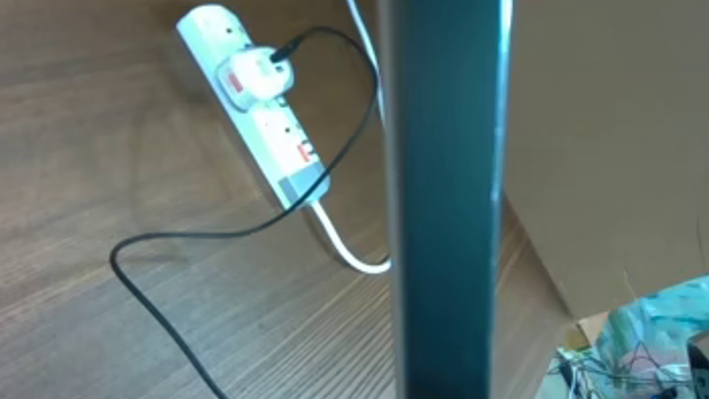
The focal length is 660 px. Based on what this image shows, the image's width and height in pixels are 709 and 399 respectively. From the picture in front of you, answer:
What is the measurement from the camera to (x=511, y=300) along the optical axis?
0.880 m

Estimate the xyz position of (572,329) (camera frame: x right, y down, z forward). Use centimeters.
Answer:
(33.9, 20.2, 97.8)

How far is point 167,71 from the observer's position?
2.013 feet

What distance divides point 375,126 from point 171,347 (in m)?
0.393

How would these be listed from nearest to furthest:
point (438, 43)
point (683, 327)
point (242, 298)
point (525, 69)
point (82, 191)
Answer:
point (438, 43)
point (82, 191)
point (242, 298)
point (525, 69)
point (683, 327)

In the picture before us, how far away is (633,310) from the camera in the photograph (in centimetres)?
239.0

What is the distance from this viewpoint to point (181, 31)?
641mm

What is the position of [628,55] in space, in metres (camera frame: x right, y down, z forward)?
(0.357, -0.188, 0.825)

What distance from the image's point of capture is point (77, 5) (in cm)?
57.6

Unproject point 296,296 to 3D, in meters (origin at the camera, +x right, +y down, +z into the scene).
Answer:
(-0.051, 0.090, 0.614)

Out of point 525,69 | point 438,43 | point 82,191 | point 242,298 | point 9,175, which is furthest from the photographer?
point 525,69

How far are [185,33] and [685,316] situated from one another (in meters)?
2.214

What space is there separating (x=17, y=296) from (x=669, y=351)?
2395mm

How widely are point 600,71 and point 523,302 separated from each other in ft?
1.091

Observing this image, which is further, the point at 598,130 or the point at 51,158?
the point at 598,130

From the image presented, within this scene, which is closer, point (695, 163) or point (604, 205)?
point (695, 163)

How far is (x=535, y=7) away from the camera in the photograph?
866 mm

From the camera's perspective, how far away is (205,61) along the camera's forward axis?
63.9 cm

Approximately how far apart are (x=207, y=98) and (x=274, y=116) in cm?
6.2

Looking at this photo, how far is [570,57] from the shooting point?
86.5 centimetres

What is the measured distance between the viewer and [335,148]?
29.00 inches

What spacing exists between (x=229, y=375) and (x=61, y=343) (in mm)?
129
